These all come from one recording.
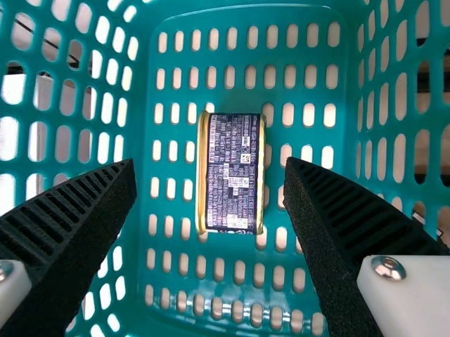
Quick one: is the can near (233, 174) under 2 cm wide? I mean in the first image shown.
no
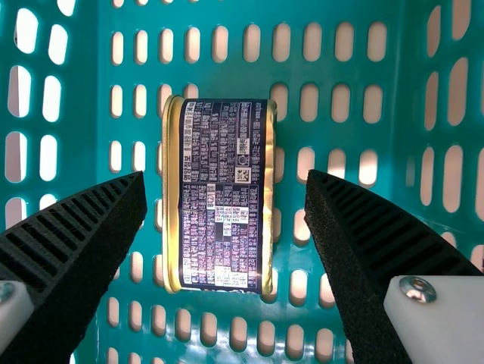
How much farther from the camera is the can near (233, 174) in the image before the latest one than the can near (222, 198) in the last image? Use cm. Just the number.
7.1
